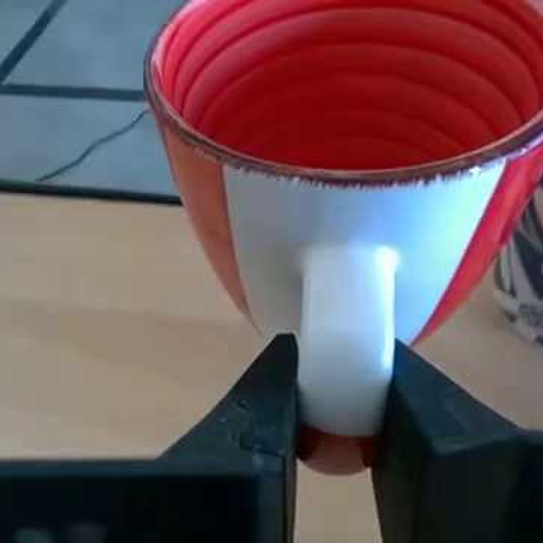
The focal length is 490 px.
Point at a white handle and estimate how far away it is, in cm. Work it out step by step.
Location: (344, 340)
Edge pixels: (342, 435), (349, 245)
Span in the image = √((349 − 342)² + (435 − 245)²) = 190 px
Real span ≈ 3.3 cm
Distance = focal length × real span / span in the image = 490 × 3.3 / 190 = 8.5 cm
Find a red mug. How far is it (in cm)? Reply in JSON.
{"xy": [361, 115], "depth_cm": 14.3}
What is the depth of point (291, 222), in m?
0.089
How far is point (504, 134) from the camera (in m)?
0.121
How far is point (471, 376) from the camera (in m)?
0.218
